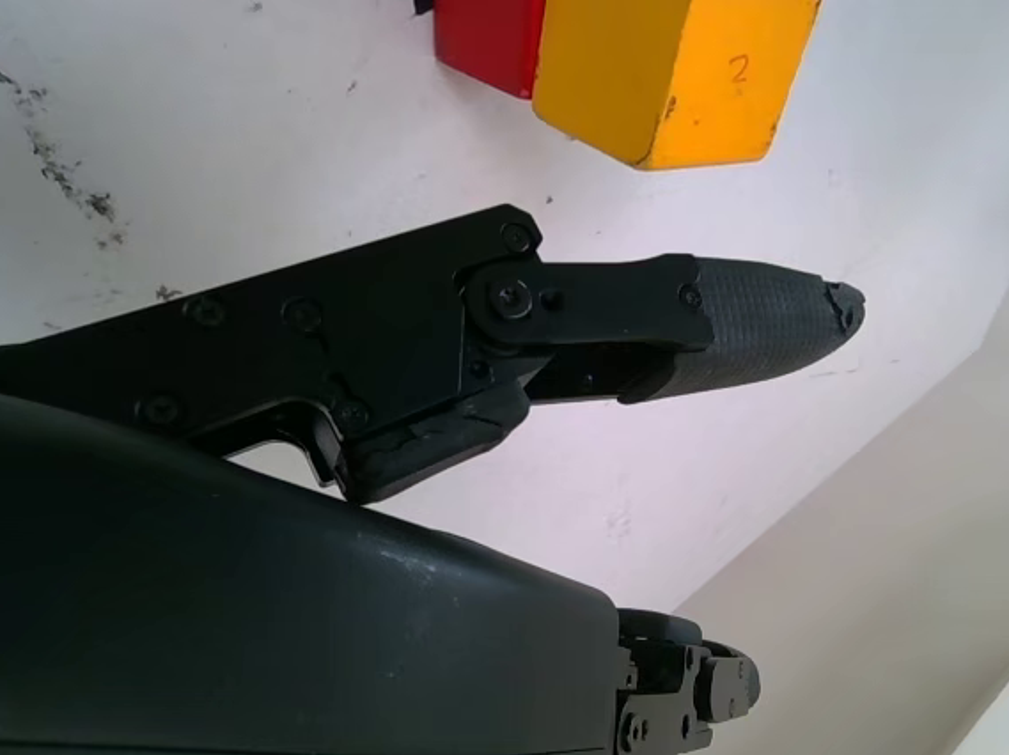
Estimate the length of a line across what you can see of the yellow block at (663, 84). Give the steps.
Actual size ≈ 7.2 cm
Opposite edges: (532, 84), (791, 84)
Apparent size = 791 − 532 = 259 px
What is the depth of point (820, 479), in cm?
75.8
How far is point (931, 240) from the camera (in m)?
0.590
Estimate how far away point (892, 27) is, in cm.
38.0
